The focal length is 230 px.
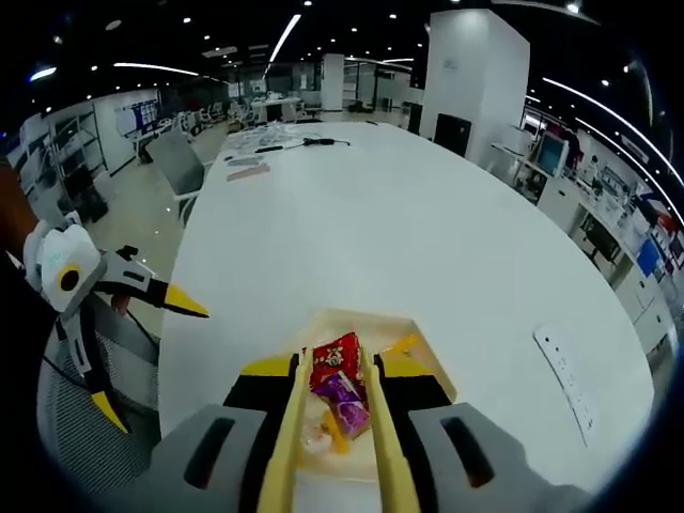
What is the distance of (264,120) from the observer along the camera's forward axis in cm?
435.1

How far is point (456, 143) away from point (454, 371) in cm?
267.9

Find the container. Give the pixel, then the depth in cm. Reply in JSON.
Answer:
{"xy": [422, 345], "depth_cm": 24.1}

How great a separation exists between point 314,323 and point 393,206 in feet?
1.222

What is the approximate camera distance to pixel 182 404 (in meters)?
0.188

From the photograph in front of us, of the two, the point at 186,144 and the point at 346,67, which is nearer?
the point at 186,144

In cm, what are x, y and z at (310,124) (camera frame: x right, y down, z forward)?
(-19.2, -90.0, 133.2)

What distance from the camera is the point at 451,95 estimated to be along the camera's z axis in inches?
79.05

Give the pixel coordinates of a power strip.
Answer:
[562,368]

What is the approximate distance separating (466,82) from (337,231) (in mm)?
2804

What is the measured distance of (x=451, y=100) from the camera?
2.046 metres

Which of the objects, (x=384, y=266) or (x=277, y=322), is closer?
(x=277, y=322)

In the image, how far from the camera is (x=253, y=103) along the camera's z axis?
4.189m

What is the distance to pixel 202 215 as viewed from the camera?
0.488 metres

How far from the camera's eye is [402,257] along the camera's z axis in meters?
0.401

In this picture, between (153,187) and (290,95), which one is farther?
(290,95)

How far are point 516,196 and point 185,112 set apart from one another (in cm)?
739.6

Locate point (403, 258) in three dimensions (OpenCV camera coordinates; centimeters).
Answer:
(11.7, 0.1, 39.9)

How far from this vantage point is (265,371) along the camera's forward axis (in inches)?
3.21

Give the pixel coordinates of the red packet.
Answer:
[335,353]
